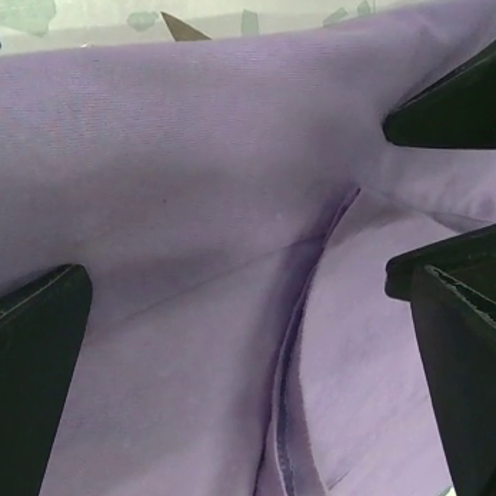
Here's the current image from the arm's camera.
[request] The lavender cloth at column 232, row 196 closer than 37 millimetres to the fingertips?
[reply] Yes.
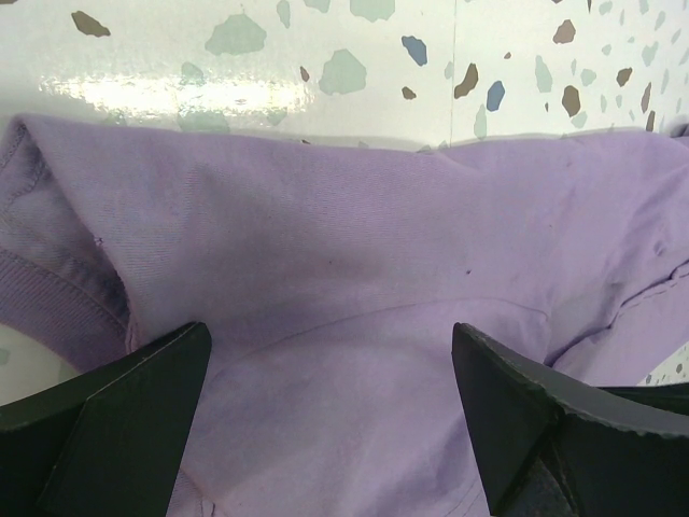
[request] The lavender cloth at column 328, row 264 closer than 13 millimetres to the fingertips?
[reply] No.
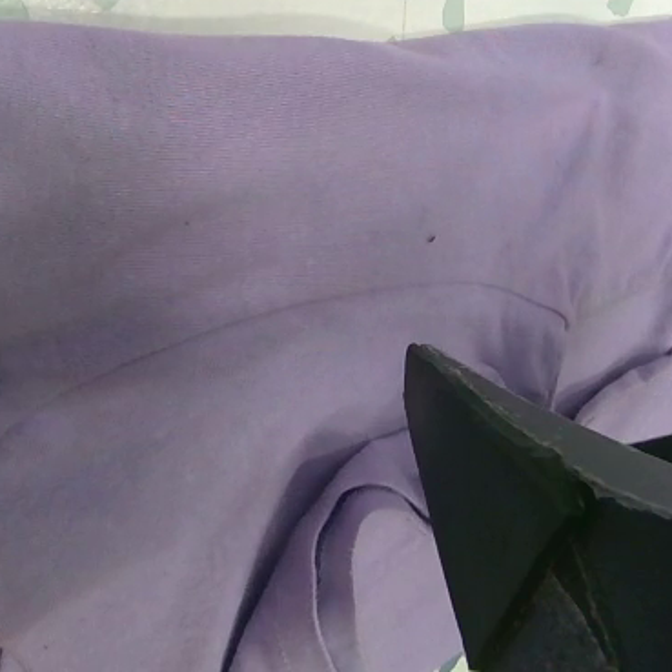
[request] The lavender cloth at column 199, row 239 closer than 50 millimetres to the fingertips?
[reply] Yes.
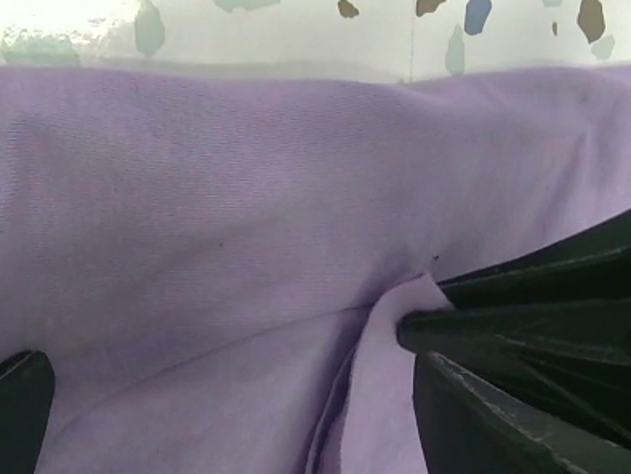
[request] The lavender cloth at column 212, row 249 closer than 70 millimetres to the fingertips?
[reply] Yes.
